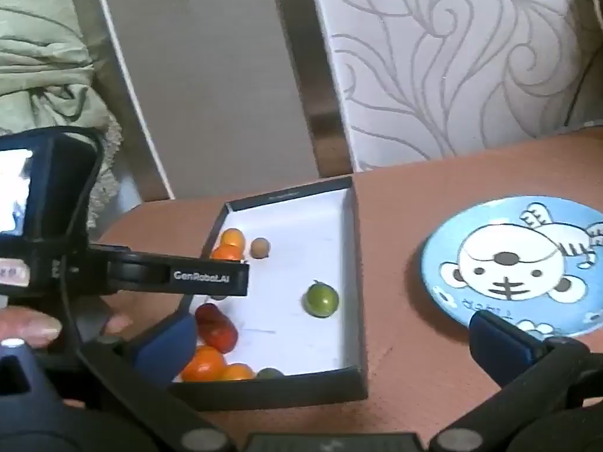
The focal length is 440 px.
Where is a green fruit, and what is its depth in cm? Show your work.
Pixel: (321, 302)
Edge pixels: (305, 292), (336, 308)
Size in pixels = √((336 − 305)² + (308 − 292)²) = 35 px
Physical size ≈ 3.3 cm
Depth = focal length × physical size ÷ size in pixels = 440 × 3.3 ÷ 35 = 41.5 cm
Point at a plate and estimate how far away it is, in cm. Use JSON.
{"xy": [549, 264], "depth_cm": 38.2}
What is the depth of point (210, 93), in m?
0.66
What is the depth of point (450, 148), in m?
0.74
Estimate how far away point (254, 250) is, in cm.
49.8
